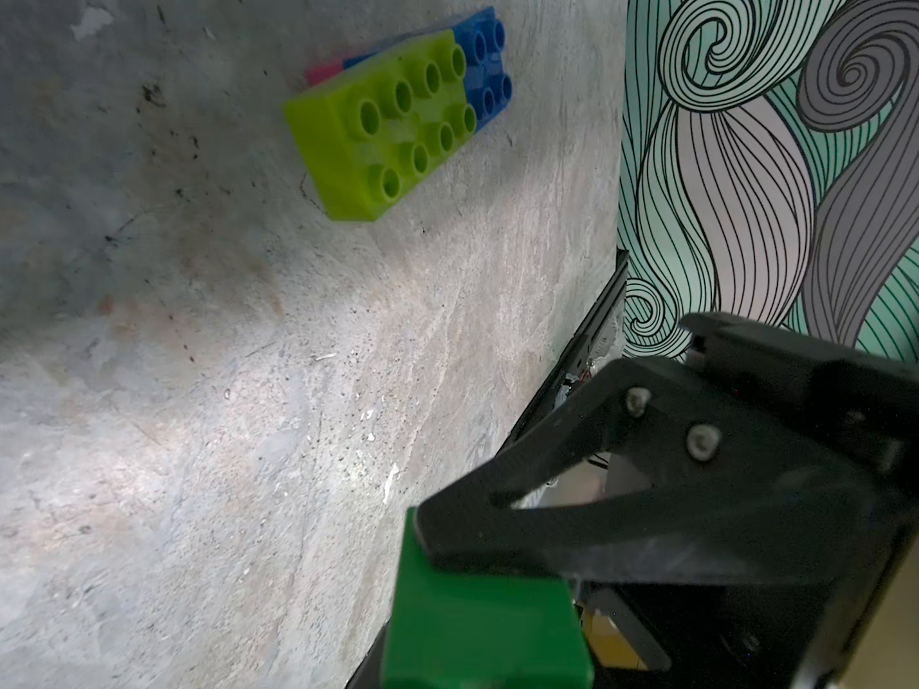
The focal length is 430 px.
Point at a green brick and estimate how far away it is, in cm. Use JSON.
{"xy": [487, 662], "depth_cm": 6.7}
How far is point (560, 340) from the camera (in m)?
0.471
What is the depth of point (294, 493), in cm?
19.4
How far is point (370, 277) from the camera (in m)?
0.208
